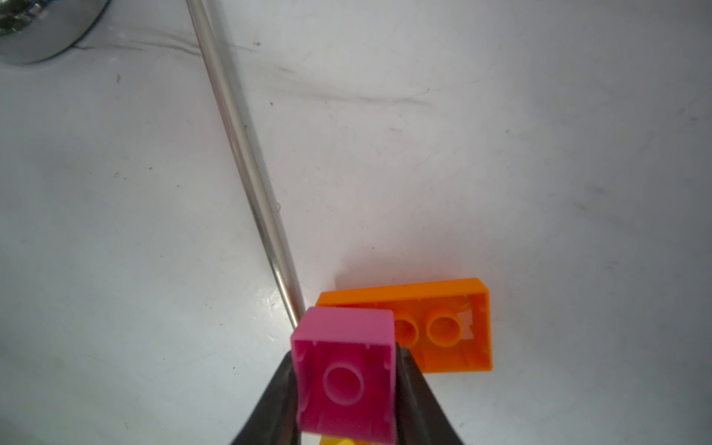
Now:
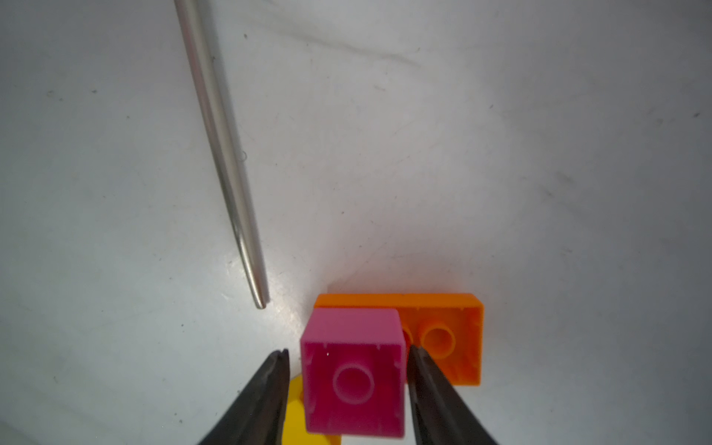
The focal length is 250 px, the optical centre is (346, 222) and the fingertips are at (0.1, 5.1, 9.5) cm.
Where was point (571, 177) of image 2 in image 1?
[602, 188]
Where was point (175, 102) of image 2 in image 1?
[216, 168]
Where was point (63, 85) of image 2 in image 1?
[125, 166]
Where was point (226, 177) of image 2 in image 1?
[264, 226]
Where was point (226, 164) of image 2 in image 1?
[262, 215]
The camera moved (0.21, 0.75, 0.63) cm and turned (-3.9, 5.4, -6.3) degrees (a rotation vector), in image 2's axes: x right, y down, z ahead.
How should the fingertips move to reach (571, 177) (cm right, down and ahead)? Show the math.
Match in image 1: (602, 188)
Lens distortion: small
Corrected for the turn = (602, 188) rotated by (3.9, -5.4, 6.3) degrees = (562, 199)
Disparity in y = 199 − 177 = 22 px
Pixels from centre = 199 − 222 = -23 px
Depth = (focal length × move down − pixels from centre × move ahead) ÷ disparity = (250 × 0.75 − (-23) × 0.63) ÷ 22 = (187.5 − (-14.49)) ÷ 22 = 201.99 ÷ 22 = 9.2 cm
Right of the camera ≈ 8.3 cm
Down from the camera ≈ -1.5 cm
Offset = (right, down, depth) − fingertips = (8.3, -1.5, 9.2) − (0.1, 5.1, 9.5) = (8.2, -6.6, -0.3) cm
Between the fingers? no
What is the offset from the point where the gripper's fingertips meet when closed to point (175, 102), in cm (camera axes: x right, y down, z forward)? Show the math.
Match in image 1: (216, 168)
Lens distortion: small, but non-square pixels can throw off triangulation
Depth ≈ 10.4 cm
Right of the camera ≈ -7.1 cm
Down from the camera ≈ -4.7 cm
Offset = (right, down, depth) − fingertips = (-7.1, -4.7, 10.4) − (0.1, 5.1, 9.5) = (-7.2, -9.8, 0.9) cm
Between the fingers? no
